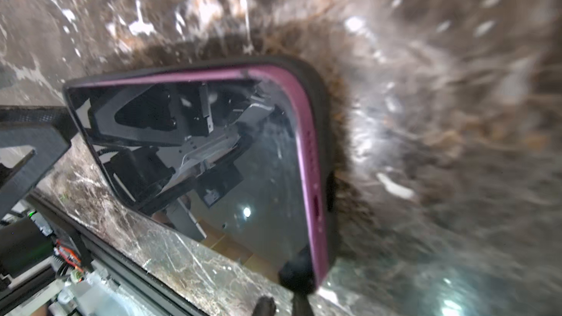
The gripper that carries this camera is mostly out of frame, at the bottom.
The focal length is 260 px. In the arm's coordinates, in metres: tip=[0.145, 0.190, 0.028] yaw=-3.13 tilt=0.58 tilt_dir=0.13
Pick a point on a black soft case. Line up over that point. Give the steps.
Black soft case: pixel (329, 157)
Spot straight below the gripper: (304, 270)
Error right in the picture ≈ 0.007 m
Error up in the picture ≈ 0.055 m
Picture right, in the arm's axes = (cos(yaw), sin(yaw)) = (cos(-3.13), sin(-3.13)) = (-1.000, -0.012)
Picture up, in the arm's axes = (-sin(yaw), cos(yaw)) = (0.012, -1.000)
Move = error right · picture right + error up · picture up = 0.007 · (-1.000, -0.012) + 0.055 · (0.012, -1.000) = (-0.006, -0.055) m
Target = tip + move = (0.145, 0.190) + (-0.006, -0.055) = (0.139, 0.135) m
Length of the move = √((-0.006)² + (-0.055)²) = 0.055 m
Lined up already (within 0.02 m)? 0.055 ≥ 0.02, so no
